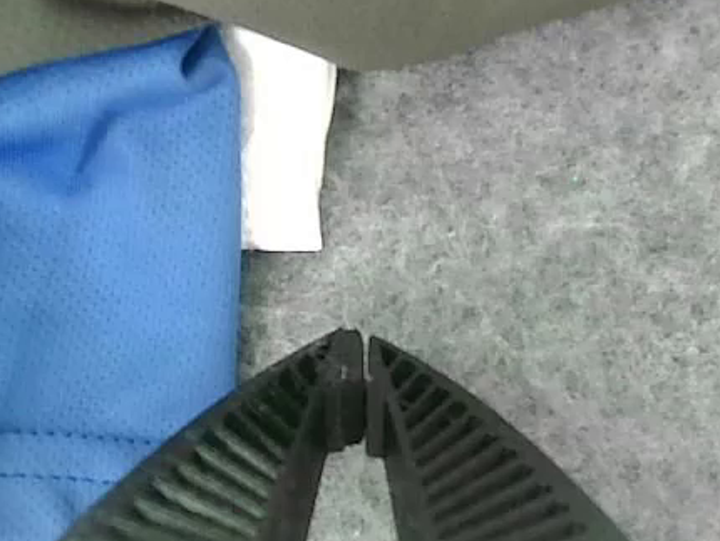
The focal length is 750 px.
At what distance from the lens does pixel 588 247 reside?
0.135 m

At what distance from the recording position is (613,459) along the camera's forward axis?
13.3cm

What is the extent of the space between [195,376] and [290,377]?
0.020 metres

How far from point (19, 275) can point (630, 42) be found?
0.115 meters

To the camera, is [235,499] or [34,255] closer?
[235,499]

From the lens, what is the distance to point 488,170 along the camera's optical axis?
138mm

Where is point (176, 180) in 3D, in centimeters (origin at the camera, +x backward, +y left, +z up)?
(-13.2, 3.1, 1.6)

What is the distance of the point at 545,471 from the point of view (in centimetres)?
9.3

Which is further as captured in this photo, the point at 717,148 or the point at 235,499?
the point at 717,148

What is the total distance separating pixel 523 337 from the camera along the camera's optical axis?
13.6cm

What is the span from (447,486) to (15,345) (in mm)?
77

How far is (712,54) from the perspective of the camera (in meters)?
0.135

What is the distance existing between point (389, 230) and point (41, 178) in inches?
2.34

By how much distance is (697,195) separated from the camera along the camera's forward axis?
134 mm

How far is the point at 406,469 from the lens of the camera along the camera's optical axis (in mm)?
97

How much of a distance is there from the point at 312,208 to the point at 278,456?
0.053m

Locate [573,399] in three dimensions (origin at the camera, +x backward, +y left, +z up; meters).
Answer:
(-0.134, -0.038, -0.023)

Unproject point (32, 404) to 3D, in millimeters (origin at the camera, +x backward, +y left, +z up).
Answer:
(-129, 53, -22)

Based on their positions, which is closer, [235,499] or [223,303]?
[235,499]

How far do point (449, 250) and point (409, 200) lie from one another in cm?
1.2

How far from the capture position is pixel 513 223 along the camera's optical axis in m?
0.137
